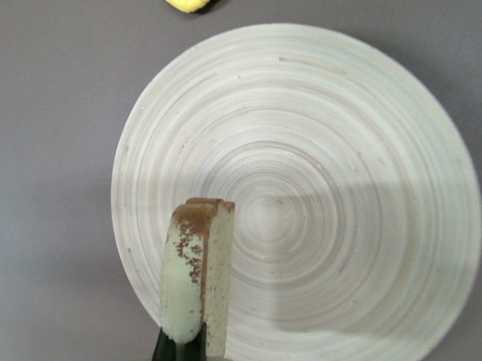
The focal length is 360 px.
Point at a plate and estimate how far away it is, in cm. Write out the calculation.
Pixel: (344, 173)
Endpoints: (133, 107), (465, 303)
Size in pixels = √((465 − 133)² + (303 − 107)²) = 386 px
Real size ≈ 28.7 cm
Depth = focal length × real size ÷ size in pixels = 360 × 28.7 ÷ 386 = 26.8 cm
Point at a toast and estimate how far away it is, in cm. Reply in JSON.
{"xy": [200, 265], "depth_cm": 13.9}
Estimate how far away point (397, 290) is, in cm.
26.0
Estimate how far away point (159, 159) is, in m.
0.331
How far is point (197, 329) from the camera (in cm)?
14.3
